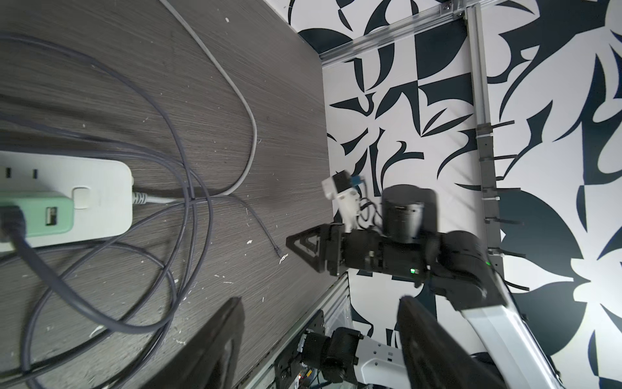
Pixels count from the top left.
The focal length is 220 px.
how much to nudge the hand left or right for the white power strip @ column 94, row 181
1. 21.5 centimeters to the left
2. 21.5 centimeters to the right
1. 21.5 centimeters to the left
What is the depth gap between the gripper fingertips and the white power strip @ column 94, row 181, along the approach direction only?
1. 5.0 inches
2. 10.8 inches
1. 5.0 inches
